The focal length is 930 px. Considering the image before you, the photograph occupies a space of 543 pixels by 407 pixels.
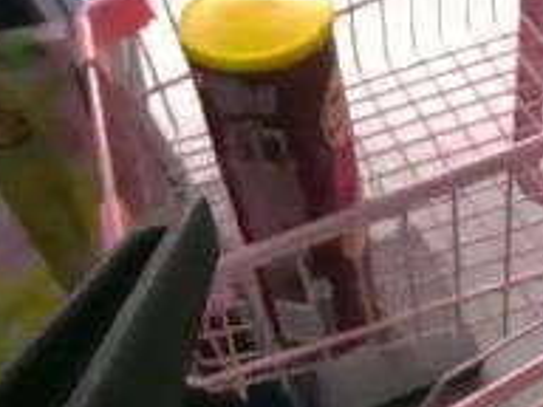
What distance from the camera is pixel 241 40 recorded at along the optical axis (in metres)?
0.42

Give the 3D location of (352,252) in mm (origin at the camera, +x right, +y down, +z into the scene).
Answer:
(42, 26, 481)

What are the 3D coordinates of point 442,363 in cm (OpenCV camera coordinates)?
(23.1, 21.8, 123.8)

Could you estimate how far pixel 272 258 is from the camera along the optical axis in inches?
17.50

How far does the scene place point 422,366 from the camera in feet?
4.07

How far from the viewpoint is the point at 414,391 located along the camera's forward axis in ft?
4.03

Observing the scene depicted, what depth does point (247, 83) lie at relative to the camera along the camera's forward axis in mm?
415

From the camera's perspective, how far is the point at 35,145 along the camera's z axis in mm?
766

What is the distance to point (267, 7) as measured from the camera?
1.407ft

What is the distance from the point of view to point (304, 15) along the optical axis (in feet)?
1.37

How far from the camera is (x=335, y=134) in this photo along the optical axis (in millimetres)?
446
